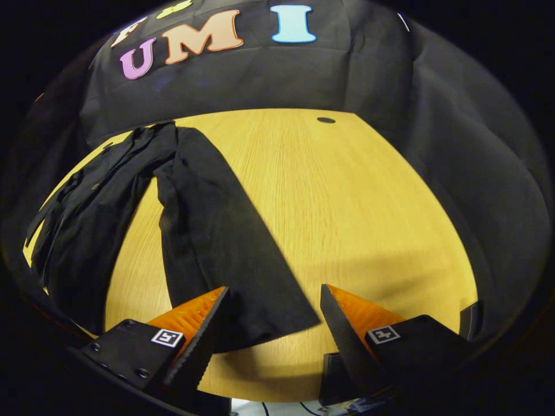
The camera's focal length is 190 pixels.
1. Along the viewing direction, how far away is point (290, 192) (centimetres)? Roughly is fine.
Approx. 26 centimetres
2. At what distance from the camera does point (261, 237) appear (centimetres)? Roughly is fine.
Approx. 20 centimetres
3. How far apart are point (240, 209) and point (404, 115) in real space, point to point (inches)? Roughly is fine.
Approx. 32 inches
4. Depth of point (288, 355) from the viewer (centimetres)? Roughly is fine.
Approx. 11 centimetres
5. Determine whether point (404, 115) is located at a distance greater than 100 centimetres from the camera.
Nope
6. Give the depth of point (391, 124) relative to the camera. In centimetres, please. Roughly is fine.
Approx. 63 centimetres
